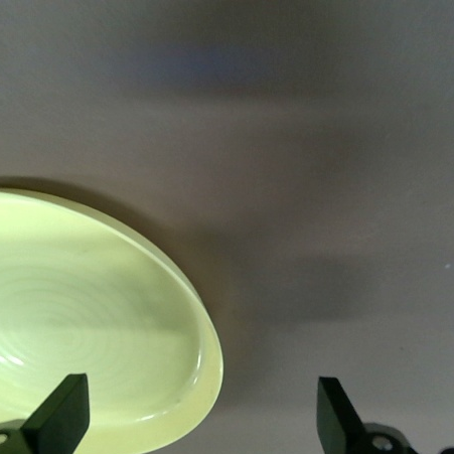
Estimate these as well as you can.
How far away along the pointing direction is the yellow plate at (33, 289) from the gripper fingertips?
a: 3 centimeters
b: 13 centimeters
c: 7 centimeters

a

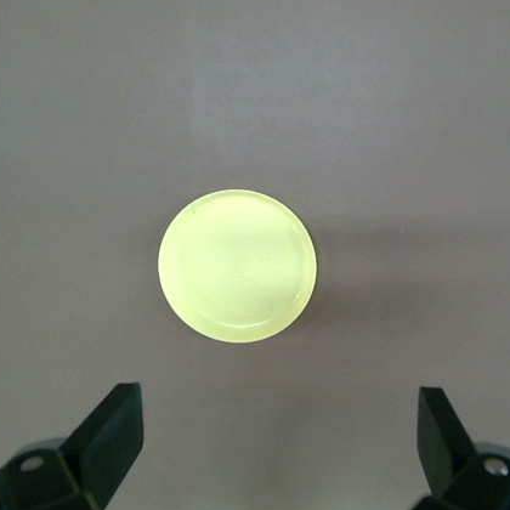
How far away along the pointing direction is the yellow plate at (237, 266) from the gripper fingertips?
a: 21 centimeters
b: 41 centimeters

b

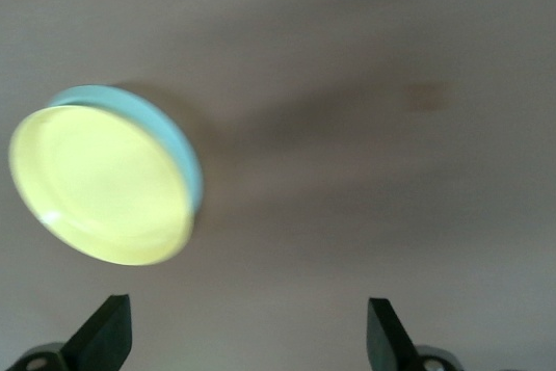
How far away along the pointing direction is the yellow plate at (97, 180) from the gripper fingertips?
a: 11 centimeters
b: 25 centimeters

b

